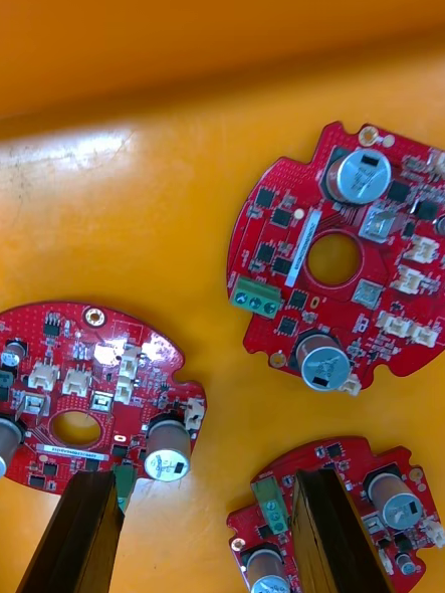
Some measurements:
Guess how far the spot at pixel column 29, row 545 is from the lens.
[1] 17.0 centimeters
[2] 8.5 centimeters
[1]
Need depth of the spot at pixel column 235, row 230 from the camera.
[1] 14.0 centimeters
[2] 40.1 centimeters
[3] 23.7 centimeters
[1]
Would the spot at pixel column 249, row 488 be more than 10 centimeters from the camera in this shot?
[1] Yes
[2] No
[1]
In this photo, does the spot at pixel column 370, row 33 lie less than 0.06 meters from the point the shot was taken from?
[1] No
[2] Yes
[1]
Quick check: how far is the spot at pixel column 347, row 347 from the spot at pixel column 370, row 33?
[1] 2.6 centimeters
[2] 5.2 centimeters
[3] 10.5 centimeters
[3]
